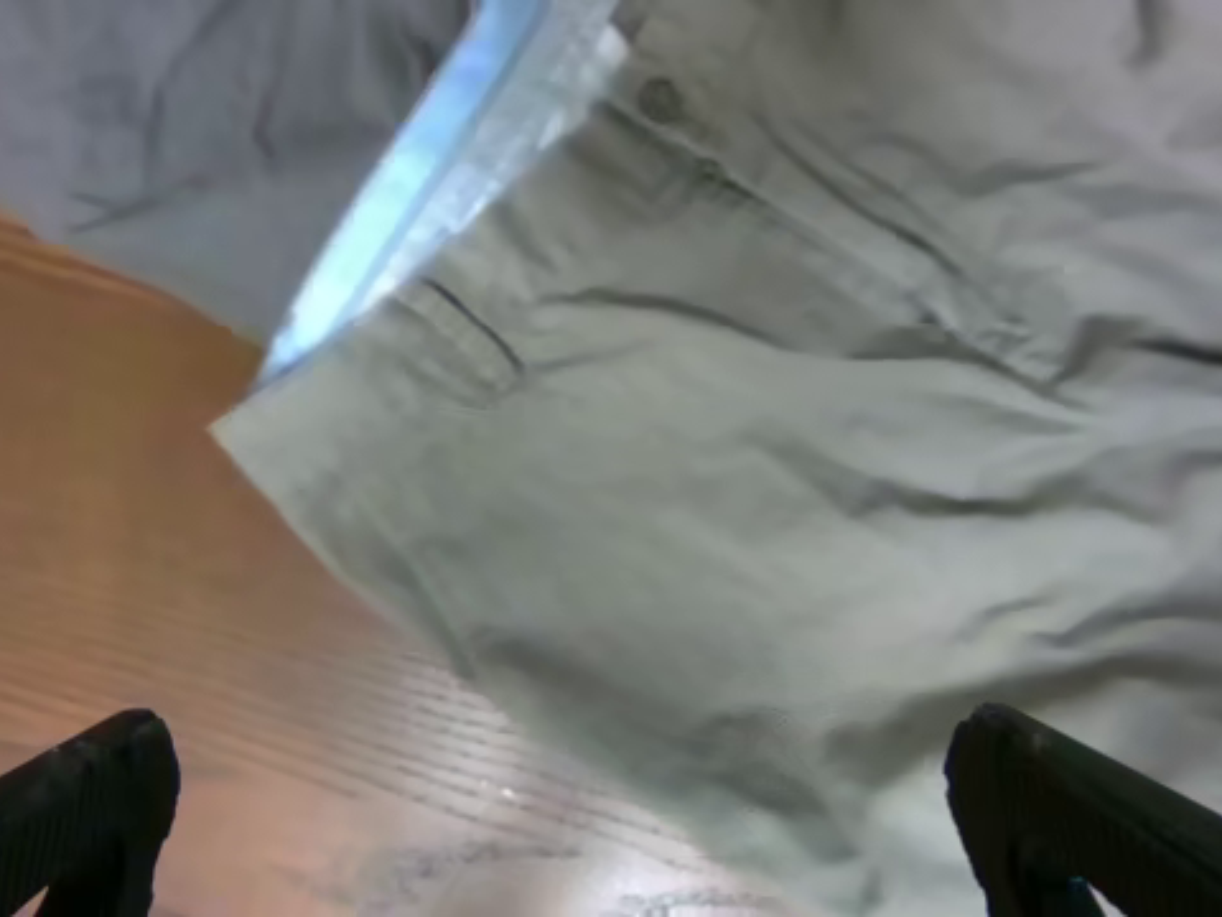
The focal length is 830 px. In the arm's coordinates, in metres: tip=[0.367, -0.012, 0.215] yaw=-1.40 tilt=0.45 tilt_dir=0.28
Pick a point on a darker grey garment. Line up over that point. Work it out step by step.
Darker grey garment: pixel (169, 126)
Going straight down, the gripper lands at: (591, 539)
Error right in the picture ≈ -0.151 m
Error up in the picture ≈ 0.149 m
Picture right, in the arm's axes = (cos(yaw), sin(yaw)) = (cos(-1.40), sin(-1.40)) = (0.170, -0.985)
Picture up, in the arm's axes = (-sin(yaw), cos(yaw)) = (0.985, 0.170)
Move = error right × picture right + error up × picture up = -0.151 × (0.170, -0.985) + 0.149 × (0.985, 0.170) = (0.121, 0.174) m
New position = tip + move = (0.367, -0.012) + (0.121, 0.174) = (0.488, 0.162) m
Distance to move = √(0.121² + 0.174²) = 0.212 m
Already lined up (within 0.02 m)? 0.212 ≥ 0.02, so no
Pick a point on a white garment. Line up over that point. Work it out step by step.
White garment: pixel (843, 436)
Going straight down, the gripper lands at: (591, 539)
Error right in the picture ≈ 0.094 m
Error up in the picture ≈ 0.041 m
Picture right, in the arm's axes = (cos(yaw), sin(yaw)) = (cos(-1.40), sin(-1.40)) = (0.170, -0.985)
Picture up, in the arm's axes = (-sin(yaw), cos(yaw)) = (0.985, 0.170)
Move = error right × picture right + error up × picture up = 0.094 × (0.170, -0.985) + 0.041 × (0.985, 0.170) = (0.056, -0.086) m
New position = tip + move = (0.367, -0.012) + (0.056, -0.086) = (0.423, -0.098) m
Distance to move = √(0.056² + (-0.086)²) = 0.103 m
Already lined up (within 0.02 m)? 0.103 ≥ 0.02, so no
